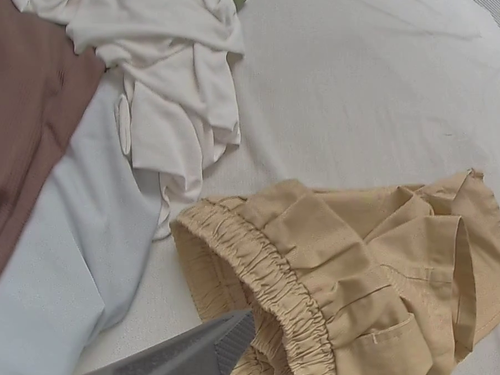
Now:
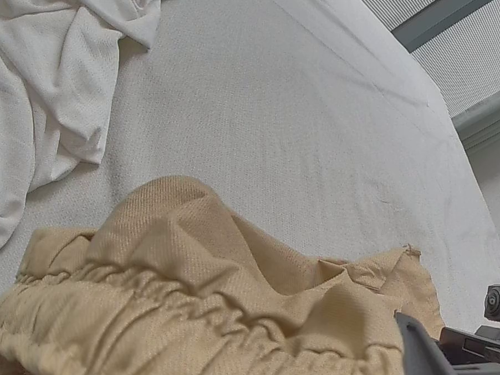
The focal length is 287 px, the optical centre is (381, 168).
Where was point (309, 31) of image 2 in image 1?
out of view
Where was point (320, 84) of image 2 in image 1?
[377, 43]
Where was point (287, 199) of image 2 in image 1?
[370, 143]
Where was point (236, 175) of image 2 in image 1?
[330, 132]
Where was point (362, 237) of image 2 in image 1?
[431, 165]
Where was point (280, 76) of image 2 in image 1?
[343, 46]
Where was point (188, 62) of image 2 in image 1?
[273, 56]
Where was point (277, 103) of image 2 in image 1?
[347, 70]
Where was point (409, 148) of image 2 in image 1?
[466, 83]
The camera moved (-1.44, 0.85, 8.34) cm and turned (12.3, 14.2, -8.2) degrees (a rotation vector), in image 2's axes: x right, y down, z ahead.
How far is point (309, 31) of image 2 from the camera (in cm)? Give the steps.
Same point in image 1: out of view, so can't triangulate
Depth ≈ 49.0 cm
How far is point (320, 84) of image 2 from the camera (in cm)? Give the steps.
Same point in image 1: (377, 43)
Lens distortion: too large to triangulate
Depth ≈ 44.4 cm
